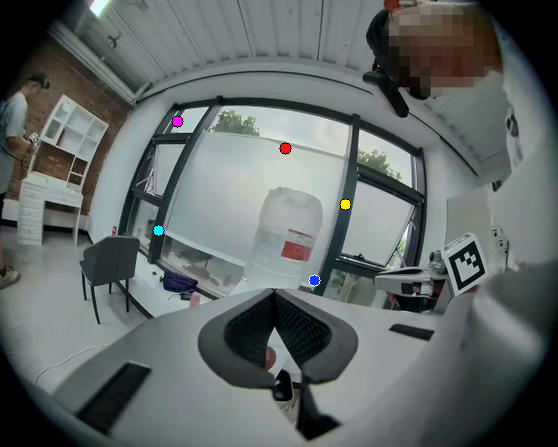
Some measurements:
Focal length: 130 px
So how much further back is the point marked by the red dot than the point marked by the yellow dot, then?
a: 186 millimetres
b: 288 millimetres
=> a
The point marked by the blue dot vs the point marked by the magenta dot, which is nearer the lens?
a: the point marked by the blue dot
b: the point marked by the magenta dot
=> a
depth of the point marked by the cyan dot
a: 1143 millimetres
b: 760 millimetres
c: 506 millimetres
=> a
